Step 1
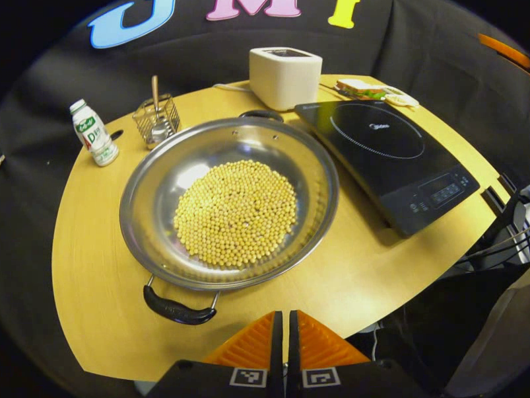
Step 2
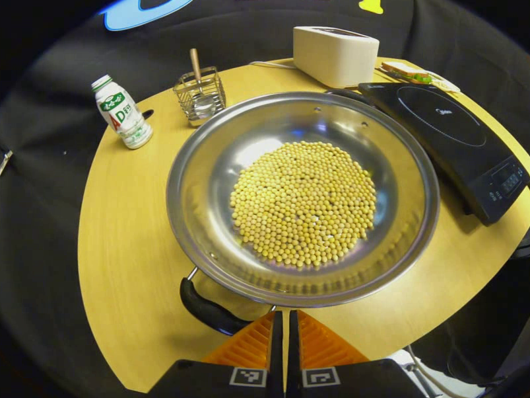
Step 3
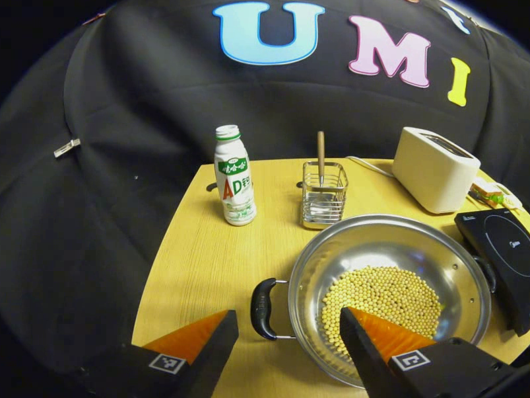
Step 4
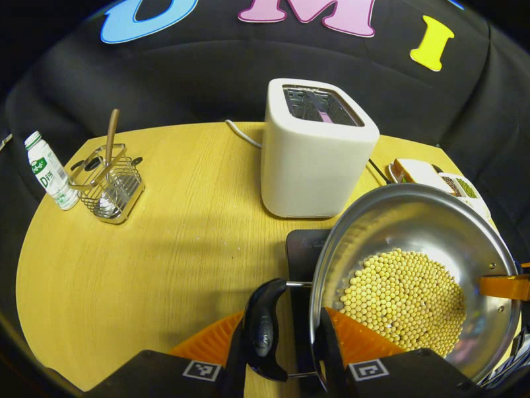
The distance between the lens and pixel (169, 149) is 43.9 centimeters.
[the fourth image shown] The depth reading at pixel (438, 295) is 16.1 centimeters.
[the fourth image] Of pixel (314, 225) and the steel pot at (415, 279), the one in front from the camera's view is the steel pot at (415, 279).
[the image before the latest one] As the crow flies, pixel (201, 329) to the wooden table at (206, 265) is 23.0 centimeters.
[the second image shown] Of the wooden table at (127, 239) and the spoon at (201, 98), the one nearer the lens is the wooden table.
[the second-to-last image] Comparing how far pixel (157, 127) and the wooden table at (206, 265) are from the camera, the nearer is the wooden table at (206, 265).
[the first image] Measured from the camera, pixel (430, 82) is 61.2 centimeters away.
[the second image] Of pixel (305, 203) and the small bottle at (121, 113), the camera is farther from the small bottle at (121, 113).
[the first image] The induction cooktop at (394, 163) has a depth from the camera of 28.6 centimeters.
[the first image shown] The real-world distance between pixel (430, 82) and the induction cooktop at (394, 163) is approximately 86.6 centimeters.
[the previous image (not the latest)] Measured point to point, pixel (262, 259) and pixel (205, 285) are 10.5 centimeters apart.
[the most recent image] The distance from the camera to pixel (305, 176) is 24.2 centimeters.
